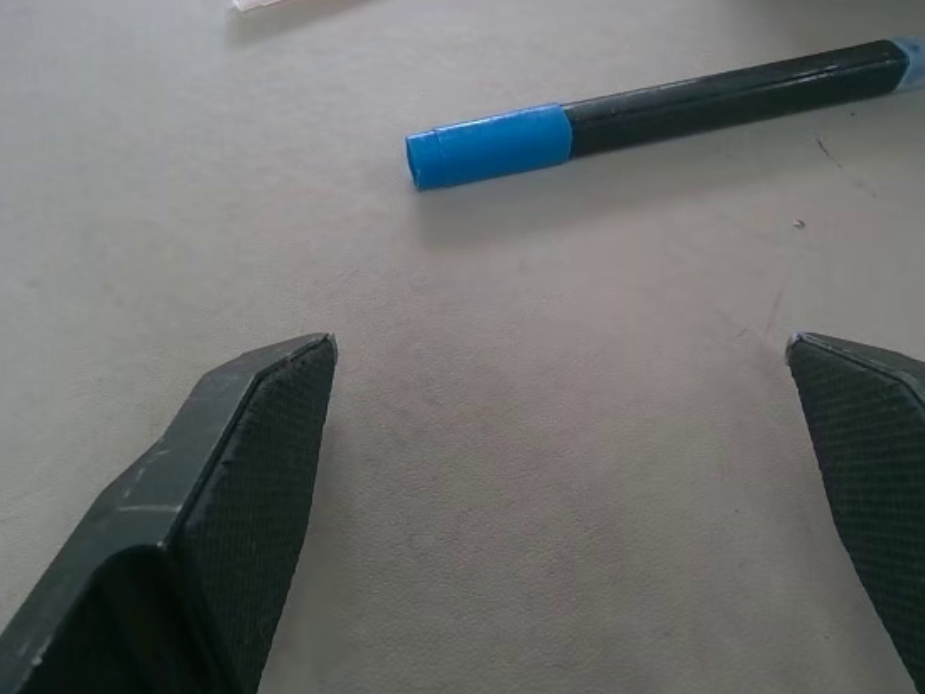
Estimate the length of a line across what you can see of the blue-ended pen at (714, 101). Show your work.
Physical size: about 1.0 cm
Edges: (710, 77), (720, 126)
Apparent size = sqrt((720 - 710)^2 + (126 - 77)^2) = 50 px
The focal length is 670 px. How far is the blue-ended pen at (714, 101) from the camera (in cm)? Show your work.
Distance = focal length * physical size / apparent size = 670 * 1.0 / 50 = 13.4 cm
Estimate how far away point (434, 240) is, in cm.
12.4
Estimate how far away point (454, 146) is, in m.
0.13
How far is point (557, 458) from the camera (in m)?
0.10
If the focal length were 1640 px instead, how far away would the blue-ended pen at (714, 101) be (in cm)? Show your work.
Distance = focal length * physical size / apparent size = 1640 * 1.0 / 50 = 32.8 cm
